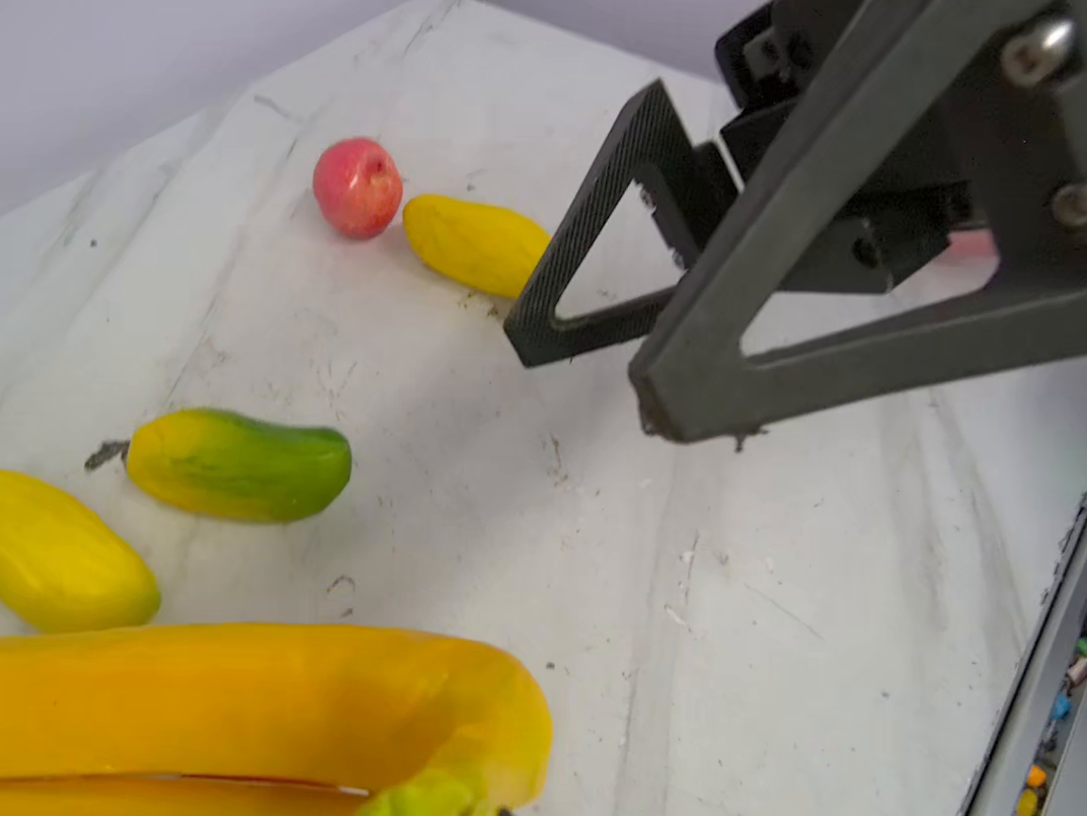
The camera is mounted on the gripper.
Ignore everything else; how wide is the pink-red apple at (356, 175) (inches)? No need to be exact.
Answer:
about 2in
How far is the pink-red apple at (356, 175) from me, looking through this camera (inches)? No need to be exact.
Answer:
about 18in
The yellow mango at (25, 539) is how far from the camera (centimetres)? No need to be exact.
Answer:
about 31cm
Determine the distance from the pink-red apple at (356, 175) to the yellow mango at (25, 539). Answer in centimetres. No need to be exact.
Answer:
about 30cm
